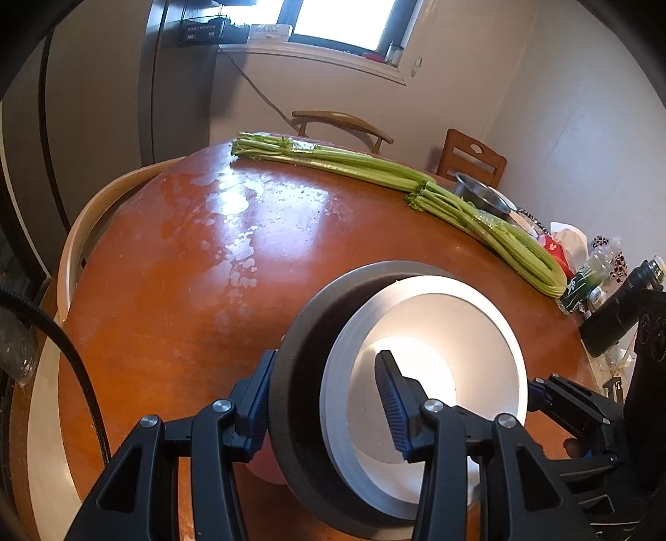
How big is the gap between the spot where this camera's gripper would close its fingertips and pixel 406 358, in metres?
0.043

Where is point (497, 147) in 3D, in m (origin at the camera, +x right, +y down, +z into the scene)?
(0.958, -0.823, 1.067)

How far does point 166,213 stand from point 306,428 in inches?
12.64

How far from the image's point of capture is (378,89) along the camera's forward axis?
37.28 inches

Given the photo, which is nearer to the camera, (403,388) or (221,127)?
(403,388)

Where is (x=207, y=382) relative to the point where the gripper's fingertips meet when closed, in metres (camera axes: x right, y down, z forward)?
(-0.095, 0.036, 0.041)

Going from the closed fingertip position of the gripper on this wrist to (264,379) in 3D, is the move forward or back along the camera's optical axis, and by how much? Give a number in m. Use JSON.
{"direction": "back", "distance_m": 0.037}

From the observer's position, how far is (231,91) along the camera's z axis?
0.871 m

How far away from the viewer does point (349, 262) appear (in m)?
0.302

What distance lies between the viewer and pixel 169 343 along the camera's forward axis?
0.181 metres

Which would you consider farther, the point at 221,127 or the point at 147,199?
the point at 221,127

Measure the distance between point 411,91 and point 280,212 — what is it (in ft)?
3.909

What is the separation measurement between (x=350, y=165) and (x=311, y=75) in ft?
2.894

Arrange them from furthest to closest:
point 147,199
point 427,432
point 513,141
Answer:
1. point 513,141
2. point 147,199
3. point 427,432

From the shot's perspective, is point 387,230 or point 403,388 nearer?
point 403,388

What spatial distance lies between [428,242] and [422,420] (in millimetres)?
360

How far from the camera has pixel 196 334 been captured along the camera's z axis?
0.636 ft

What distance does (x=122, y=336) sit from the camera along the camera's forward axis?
0.167 meters

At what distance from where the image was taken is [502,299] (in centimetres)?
35.1

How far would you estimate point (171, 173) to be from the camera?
1.116 feet

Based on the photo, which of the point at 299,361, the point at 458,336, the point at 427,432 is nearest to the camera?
the point at 427,432

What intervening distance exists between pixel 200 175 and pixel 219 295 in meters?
0.254

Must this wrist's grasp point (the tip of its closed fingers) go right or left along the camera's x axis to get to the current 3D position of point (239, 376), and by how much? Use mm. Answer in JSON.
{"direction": "left", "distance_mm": 71}

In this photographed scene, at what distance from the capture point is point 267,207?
1.088 feet

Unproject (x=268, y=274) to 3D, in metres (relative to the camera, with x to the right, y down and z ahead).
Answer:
(-0.064, -0.017, 0.258)

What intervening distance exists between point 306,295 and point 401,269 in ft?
0.465

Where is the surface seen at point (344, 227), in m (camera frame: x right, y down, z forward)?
(0.019, -0.088, 0.346)
